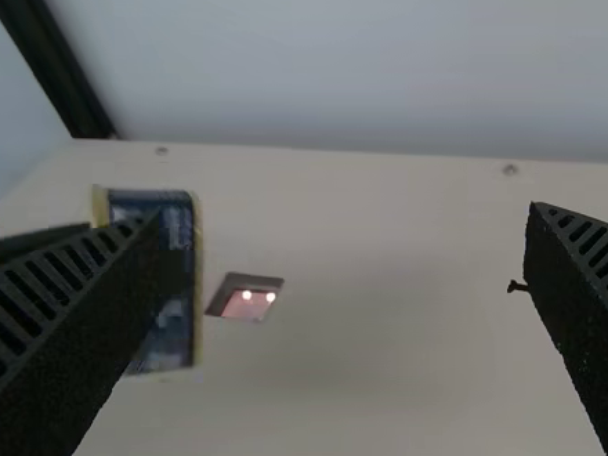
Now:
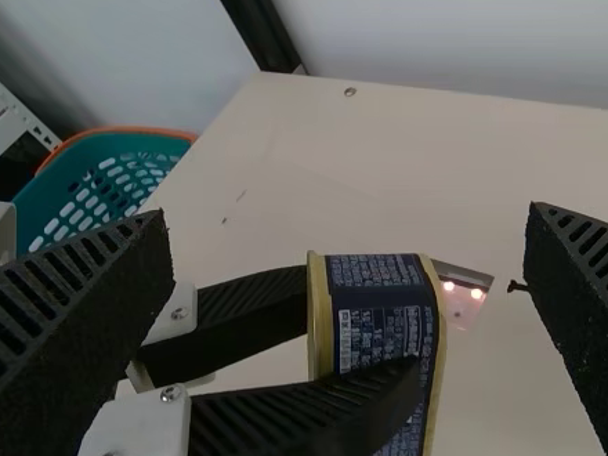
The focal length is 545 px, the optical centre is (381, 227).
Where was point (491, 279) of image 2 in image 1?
[282, 283]
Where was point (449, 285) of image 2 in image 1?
[247, 294]
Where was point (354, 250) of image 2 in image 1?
hidden
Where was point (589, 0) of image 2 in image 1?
[353, 70]
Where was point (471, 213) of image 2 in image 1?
[267, 236]
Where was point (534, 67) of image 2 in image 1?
[319, 126]
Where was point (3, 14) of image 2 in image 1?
out of view
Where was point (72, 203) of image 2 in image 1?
out of view
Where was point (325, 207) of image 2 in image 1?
hidden
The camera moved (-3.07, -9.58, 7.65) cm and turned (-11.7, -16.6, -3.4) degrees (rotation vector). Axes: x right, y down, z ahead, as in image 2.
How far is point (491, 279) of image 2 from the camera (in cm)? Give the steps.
Match in image 1: (282, 283)
Lens distortion: small
Without the rotation = (282, 283) rotated by (11.7, 16.6, 3.4) degrees = (442, 169)
Disparity in y = 169 − 279 = -110 px
Pixels from centre = 169 − 227 = -58 px
Depth = (focal length × move down − pixels from centre × move ahead) / disparity = (545 × (-9.58) − (-58) × 7.65) / (-110) = (-5221.1 − (-443.7)) / (-110) = -4777.4 / (-110) = 43.4 cm
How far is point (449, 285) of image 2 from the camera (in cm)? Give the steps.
Match in image 1: (247, 294)
Lens distortion: small
Without the rotation = (247, 294) rotated by (11.7, 16.6, 3.4) degrees = (408, 178)
Disparity in y = 178 − 285 = -107 px
Pixels from centre = 178 − 227 = -49 px
Depth = (focal length × move down − pixels from centre × move ahead) / disparity = (545 × (-9.58) − (-49) × 7.65) / (-107) = (-5221.1 − (-374.85)) / (-107) = -4846.25 / (-107) = 45.3 cm
